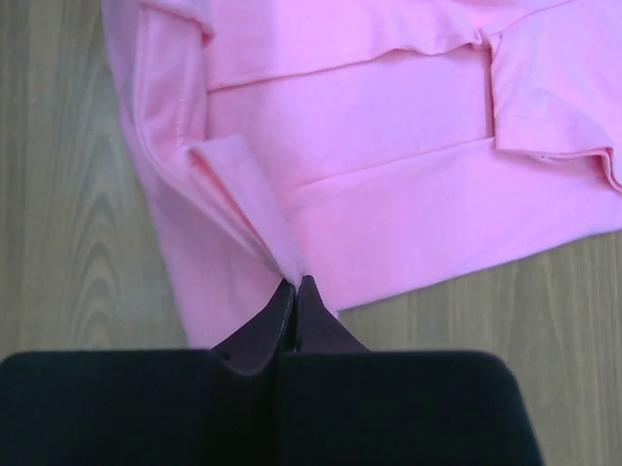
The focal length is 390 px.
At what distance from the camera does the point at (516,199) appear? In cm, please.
26.5 centimeters
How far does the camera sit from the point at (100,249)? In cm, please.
22.9 centimeters
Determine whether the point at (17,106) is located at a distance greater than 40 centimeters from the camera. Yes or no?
No
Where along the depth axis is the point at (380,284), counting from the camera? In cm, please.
25.0 centimeters
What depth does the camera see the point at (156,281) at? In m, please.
0.233 meters
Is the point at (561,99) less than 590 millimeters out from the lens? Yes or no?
Yes
